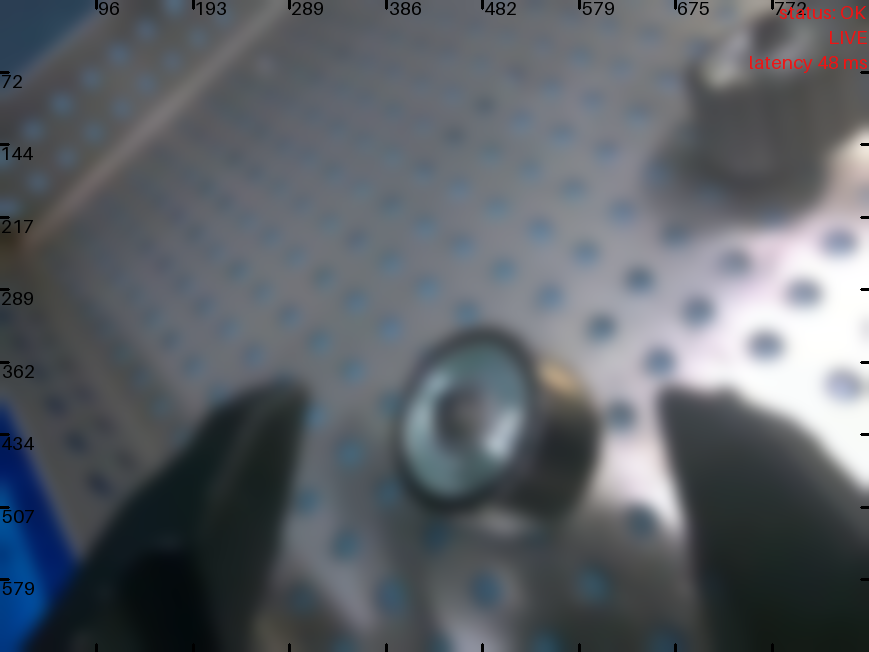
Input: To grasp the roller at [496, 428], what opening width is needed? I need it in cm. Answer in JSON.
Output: {"answer_cm": 4.1}
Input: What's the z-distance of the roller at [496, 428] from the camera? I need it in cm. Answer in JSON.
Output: {"answer_cm": 9.3}
